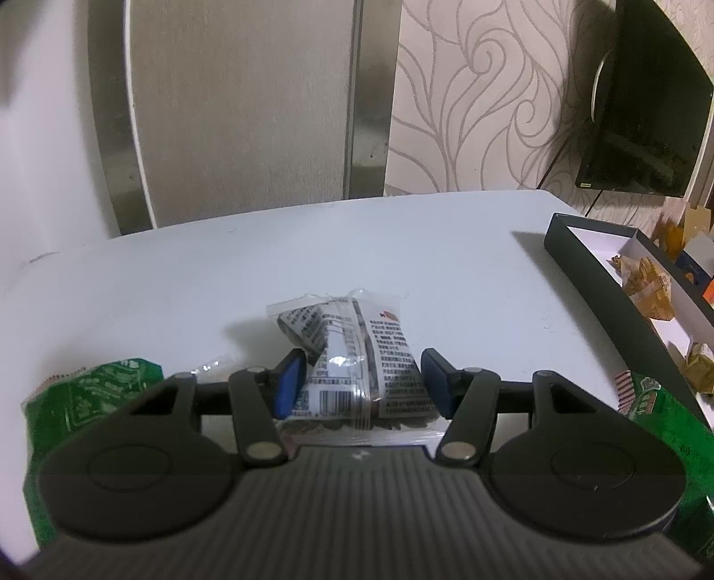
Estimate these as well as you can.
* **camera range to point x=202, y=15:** 24.9 centimeters
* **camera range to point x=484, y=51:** 42.4 centimeters
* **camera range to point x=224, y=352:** 19.5 centimeters
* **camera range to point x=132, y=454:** 5.0 centimeters
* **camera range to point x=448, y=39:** 39.9 centimeters
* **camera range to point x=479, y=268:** 29.4 centimeters
